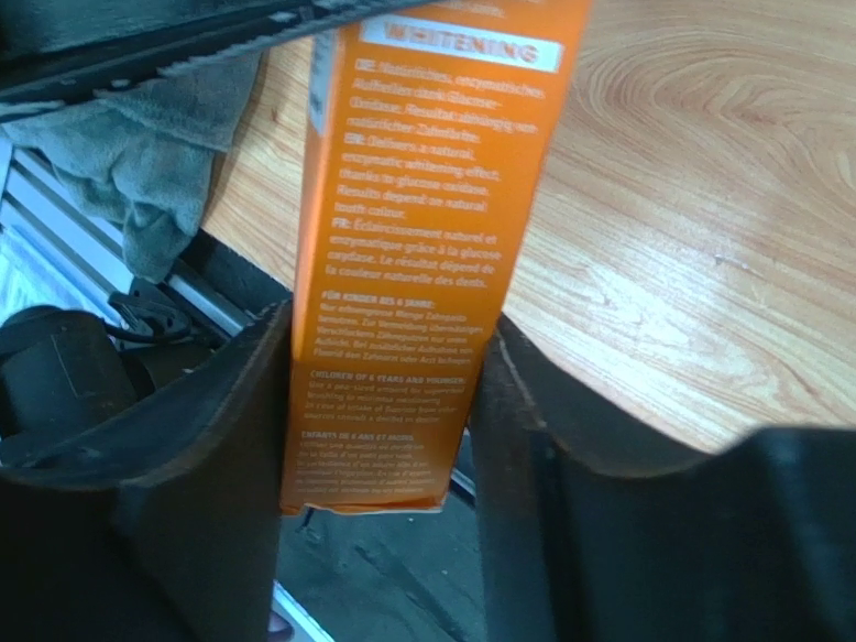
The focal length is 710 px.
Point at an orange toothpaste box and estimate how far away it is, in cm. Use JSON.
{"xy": [438, 79], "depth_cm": 9.8}
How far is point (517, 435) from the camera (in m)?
0.095
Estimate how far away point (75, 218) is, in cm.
55.0
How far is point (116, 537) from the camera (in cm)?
6.0
